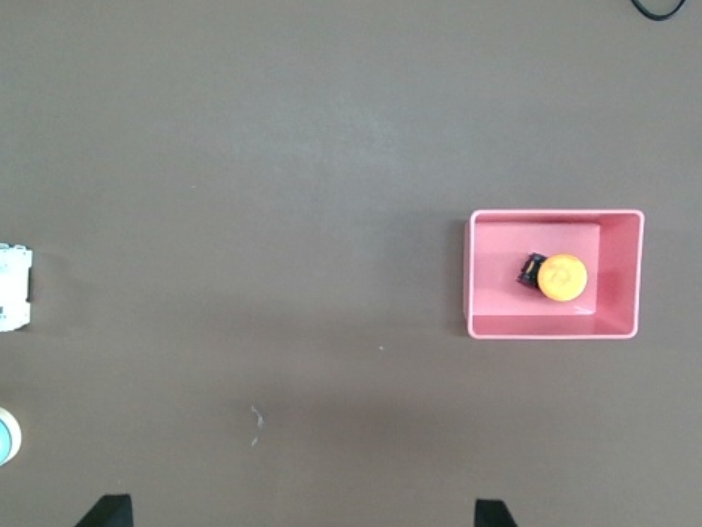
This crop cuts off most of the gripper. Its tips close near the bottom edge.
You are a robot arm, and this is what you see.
Estimate how much forward motion is left before the fingertips draw level with the yellow button.
around 31.7 centimeters
Estimate how much forward motion is left before the fingertips draw level with the pink bin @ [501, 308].
around 39.9 centimeters
Gripper needs to face the yellow button. What's the shift across and up/down?
19.0 centimeters right, 4.3 centimeters up
Relative to the TCP, is the pink bin off to the right? Answer yes or no.
yes
How far is the pink bin from the tool's pointing line, up or down, in the wrist camera image?
0.8 centimeters up
